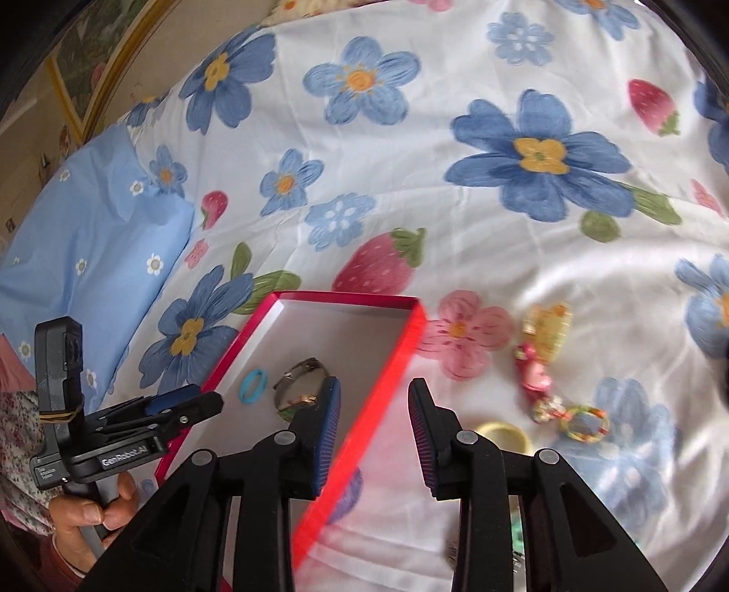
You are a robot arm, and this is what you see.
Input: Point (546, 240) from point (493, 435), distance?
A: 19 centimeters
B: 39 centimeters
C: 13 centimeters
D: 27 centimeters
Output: A: 19 centimeters
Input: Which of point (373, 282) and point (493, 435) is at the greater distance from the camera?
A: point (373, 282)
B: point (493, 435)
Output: A: point (373, 282)
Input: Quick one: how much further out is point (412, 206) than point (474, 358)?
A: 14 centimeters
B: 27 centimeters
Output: A: 14 centimeters
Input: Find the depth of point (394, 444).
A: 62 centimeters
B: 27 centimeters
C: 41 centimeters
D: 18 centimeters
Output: D: 18 centimeters
